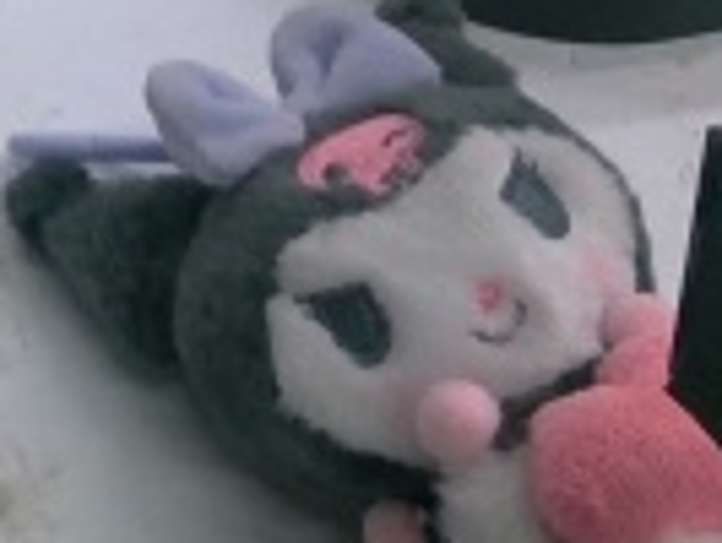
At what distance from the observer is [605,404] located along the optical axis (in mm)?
146

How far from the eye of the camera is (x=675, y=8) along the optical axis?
28.9 centimetres

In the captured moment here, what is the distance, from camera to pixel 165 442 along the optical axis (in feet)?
0.602

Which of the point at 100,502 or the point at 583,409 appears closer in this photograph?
the point at 583,409

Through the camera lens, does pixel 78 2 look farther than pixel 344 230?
Yes

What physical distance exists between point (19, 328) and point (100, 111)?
5.6 cm

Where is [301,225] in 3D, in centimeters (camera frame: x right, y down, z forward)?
(-0.9, -0.6, 16.2)

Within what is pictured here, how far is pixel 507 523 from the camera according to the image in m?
0.147

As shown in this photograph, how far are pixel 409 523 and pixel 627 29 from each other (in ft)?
0.540

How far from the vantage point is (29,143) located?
203 millimetres

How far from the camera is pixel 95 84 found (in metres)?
0.231

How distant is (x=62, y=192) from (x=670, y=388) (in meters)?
0.102

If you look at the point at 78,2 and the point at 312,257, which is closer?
the point at 312,257

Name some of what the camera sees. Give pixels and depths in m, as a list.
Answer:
- plush toy [475,382]: 0.153 m

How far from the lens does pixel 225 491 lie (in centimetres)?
18.1

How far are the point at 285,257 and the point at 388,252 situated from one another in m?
0.014

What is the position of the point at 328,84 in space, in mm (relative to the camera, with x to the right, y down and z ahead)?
(-6, -29, 184)

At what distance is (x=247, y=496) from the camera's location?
0.182 metres
